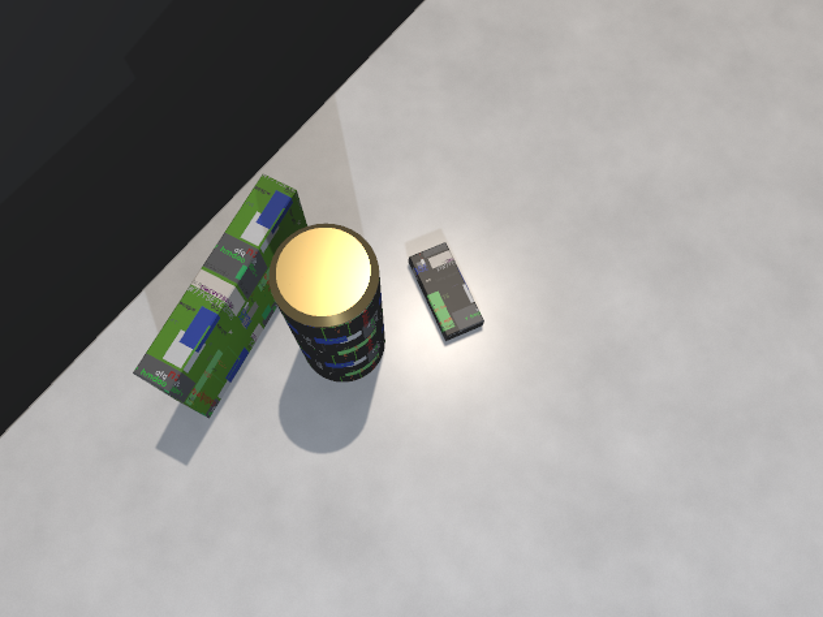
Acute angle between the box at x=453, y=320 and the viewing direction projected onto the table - 26 deg
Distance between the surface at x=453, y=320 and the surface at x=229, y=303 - 14.4cm
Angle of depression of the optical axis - 72 deg
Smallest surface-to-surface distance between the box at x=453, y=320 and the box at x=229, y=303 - 6.5cm
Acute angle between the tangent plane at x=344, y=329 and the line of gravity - 0 deg
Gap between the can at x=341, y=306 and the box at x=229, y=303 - 2.5cm
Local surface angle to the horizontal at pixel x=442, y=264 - 0 deg
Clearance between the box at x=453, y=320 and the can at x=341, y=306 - 3.4cm
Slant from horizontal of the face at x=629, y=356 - 0 deg
